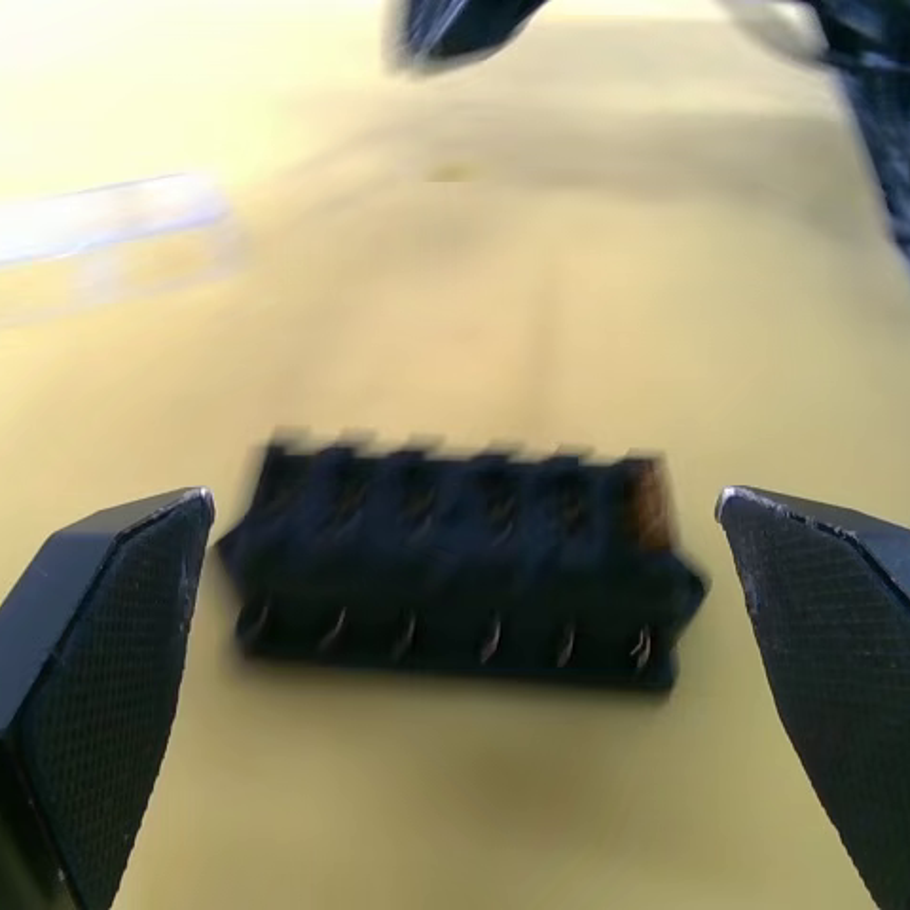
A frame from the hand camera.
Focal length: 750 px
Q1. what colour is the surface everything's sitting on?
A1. The surface is a pale yellow or tan.

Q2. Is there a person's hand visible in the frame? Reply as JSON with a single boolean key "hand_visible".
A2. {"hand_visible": false}

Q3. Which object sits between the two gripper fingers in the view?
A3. A blocky part with a row of slots along it sits between the fingers.

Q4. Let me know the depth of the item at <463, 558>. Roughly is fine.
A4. Around 0.15 m

